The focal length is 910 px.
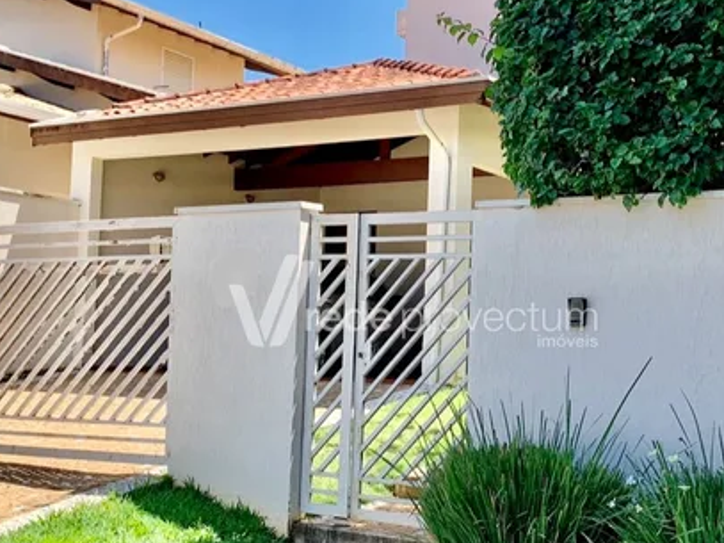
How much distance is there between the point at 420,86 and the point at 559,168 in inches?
193

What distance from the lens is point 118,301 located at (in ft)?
27.5

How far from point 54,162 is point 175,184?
2002mm

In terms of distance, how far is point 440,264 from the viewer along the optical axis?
22.5ft

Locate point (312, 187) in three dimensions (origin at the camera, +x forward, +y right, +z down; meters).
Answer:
(16.18, -0.85, -1.46)

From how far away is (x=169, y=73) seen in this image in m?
20.2

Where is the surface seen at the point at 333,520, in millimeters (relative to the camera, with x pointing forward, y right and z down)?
(6698, -201, 1839)

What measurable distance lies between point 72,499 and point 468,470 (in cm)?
355

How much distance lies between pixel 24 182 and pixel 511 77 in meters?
11.2

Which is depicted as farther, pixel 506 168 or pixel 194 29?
pixel 194 29

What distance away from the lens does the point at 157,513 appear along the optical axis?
6875mm

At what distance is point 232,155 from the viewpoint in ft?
55.9

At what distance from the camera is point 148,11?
18.8 metres

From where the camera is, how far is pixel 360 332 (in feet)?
22.1

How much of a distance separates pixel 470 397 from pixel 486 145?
18.7 ft

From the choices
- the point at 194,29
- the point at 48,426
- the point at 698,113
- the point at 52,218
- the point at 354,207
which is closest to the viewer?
the point at 698,113

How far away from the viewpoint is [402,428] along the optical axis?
6541 mm

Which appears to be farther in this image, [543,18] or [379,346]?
[379,346]

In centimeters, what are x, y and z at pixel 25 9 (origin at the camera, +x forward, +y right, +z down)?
(1938, -684, -534)

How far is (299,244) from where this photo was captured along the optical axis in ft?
22.7

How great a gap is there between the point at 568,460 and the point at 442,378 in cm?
175

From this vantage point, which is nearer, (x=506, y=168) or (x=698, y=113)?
(x=698, y=113)

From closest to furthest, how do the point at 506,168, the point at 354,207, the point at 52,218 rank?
the point at 506,168, the point at 52,218, the point at 354,207
